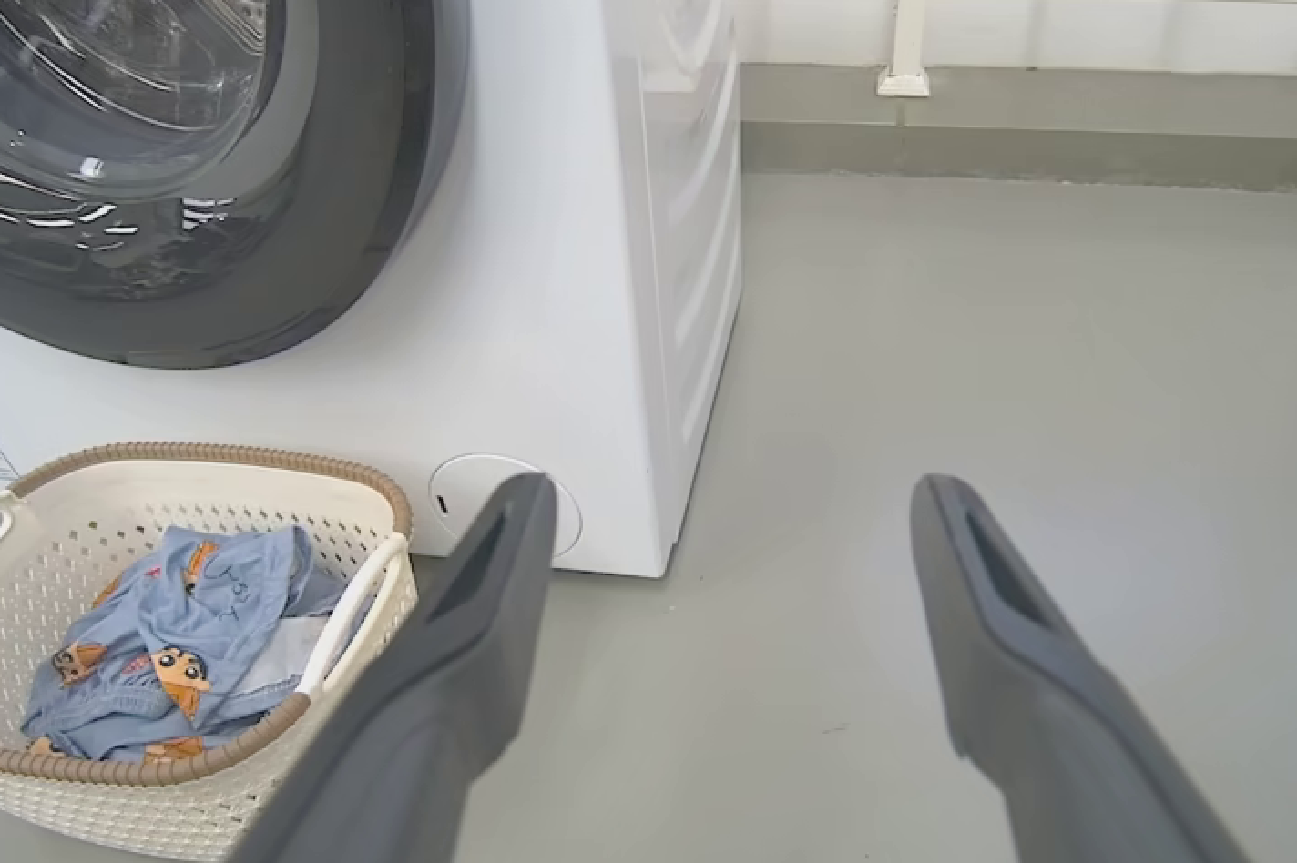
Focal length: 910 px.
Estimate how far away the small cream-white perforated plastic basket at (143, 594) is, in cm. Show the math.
Actual size ≈ 22.7 cm
Endpoints: (18, 814), (227, 449)
Size in pixels = √((227 − 18)² + (814 − 449)²) = 421 px
Distance = focal length × actual size / size in pixels = 910 × 22.7 / 421 = 49.1 cm
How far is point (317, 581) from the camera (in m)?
0.560
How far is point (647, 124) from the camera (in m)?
0.475
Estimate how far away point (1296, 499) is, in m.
0.682
